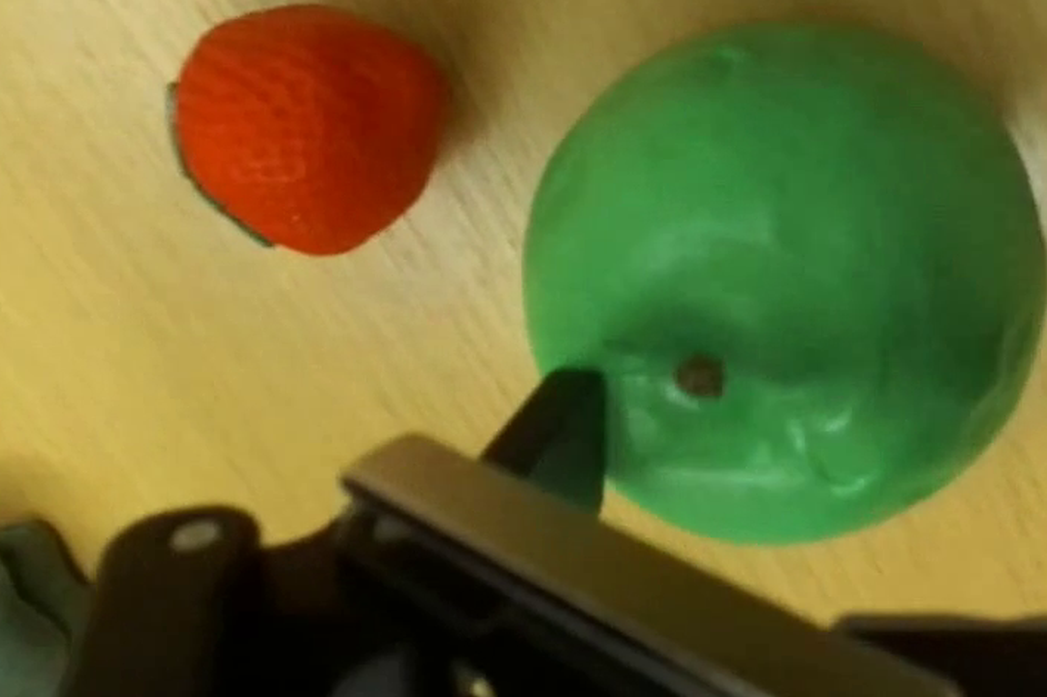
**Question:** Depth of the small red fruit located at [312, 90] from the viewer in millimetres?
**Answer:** 183 millimeters.

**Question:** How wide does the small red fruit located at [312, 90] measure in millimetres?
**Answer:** 45 millimeters.

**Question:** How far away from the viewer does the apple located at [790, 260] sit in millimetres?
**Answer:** 138 millimeters.

